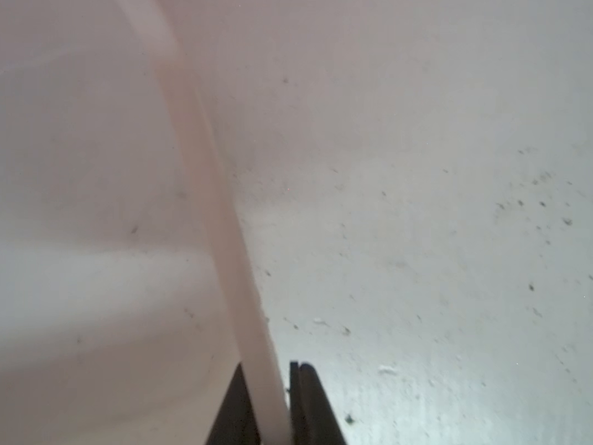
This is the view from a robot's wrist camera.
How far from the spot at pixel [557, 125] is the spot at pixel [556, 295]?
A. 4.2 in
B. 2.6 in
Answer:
B
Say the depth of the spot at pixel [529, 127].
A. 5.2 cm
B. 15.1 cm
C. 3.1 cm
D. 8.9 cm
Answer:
B
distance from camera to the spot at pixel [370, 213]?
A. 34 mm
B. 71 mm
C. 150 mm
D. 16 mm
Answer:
C
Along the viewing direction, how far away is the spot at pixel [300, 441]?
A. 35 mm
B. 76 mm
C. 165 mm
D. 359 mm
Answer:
B
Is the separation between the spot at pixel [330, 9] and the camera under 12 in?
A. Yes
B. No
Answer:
A
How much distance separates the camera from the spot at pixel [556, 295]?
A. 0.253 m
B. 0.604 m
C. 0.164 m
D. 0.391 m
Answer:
C
